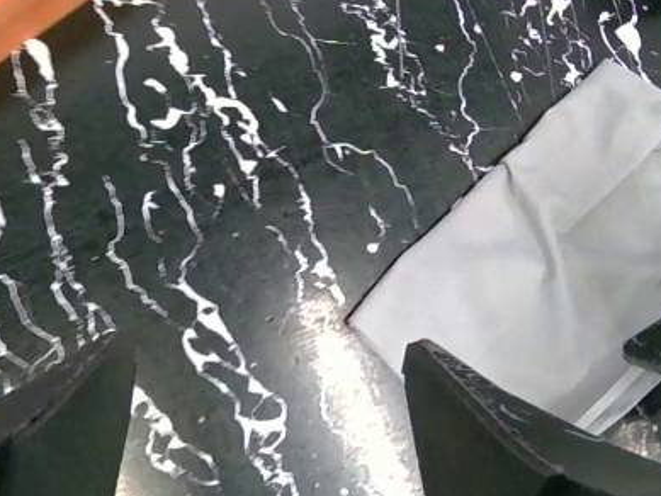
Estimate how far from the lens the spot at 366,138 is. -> About 37.9 cm.
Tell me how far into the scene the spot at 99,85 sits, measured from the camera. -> About 35.4 cm.
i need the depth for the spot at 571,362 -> About 38.6 cm.
